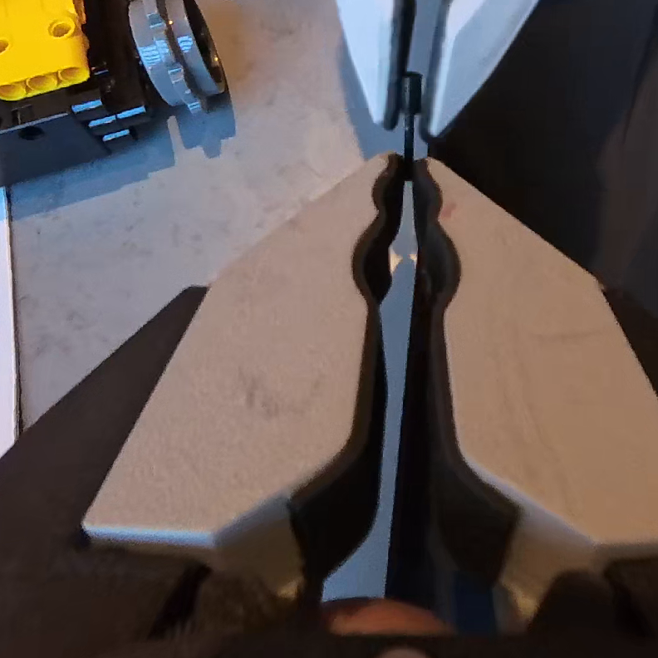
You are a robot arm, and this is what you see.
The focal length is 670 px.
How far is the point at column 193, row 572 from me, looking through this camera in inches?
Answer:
2.7
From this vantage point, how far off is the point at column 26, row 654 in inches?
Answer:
2.5
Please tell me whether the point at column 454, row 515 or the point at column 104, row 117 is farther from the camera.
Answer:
point at column 104, row 117
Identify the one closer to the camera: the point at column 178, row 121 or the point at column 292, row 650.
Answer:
point at column 292, row 650
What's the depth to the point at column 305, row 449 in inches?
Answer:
3.0
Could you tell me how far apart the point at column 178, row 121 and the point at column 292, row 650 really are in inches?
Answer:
7.0
